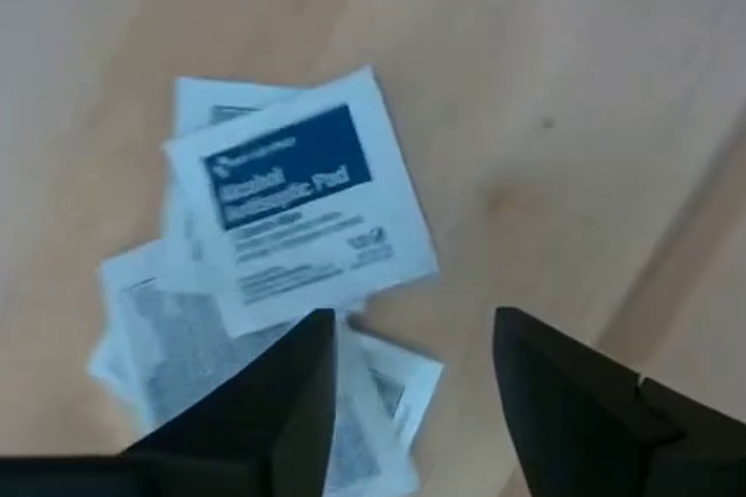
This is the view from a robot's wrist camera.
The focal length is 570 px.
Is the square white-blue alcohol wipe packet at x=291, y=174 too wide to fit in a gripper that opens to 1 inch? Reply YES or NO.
YES.
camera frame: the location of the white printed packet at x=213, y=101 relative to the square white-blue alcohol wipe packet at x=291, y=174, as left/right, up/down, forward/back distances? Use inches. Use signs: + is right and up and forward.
[-0.7, 0.7, 0.1]
